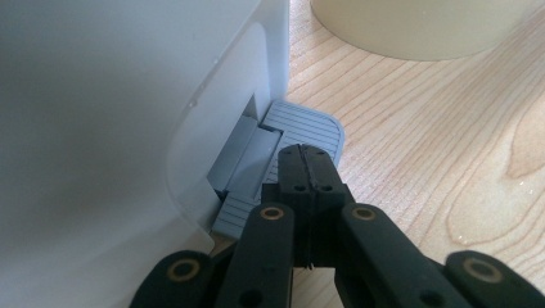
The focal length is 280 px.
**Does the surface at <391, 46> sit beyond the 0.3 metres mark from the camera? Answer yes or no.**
No

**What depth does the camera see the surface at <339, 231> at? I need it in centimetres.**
7.2 centimetres

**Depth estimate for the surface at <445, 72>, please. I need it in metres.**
0.152 metres

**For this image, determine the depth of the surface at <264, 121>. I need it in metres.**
0.129 metres

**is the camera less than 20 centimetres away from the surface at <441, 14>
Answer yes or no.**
Yes

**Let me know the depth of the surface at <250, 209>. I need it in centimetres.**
10.6 centimetres

